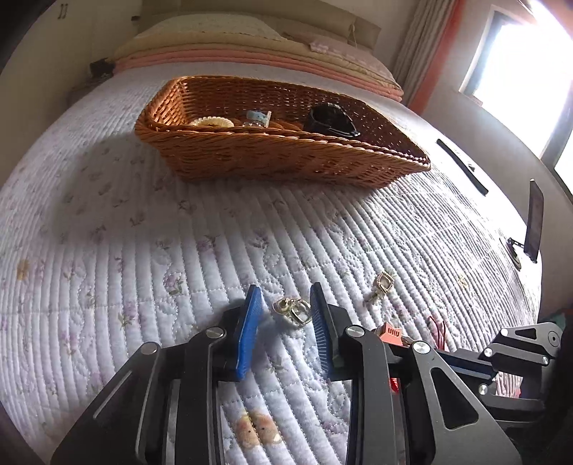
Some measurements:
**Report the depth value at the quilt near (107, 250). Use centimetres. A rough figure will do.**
11 centimetres.

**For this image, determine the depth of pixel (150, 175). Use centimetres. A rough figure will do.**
17 centimetres.

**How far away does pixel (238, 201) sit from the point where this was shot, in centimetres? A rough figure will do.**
17 centimetres.

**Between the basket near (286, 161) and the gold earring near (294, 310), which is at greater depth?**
The basket.

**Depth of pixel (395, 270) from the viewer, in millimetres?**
168 millimetres.

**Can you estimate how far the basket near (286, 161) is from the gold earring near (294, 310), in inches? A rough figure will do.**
4 inches.

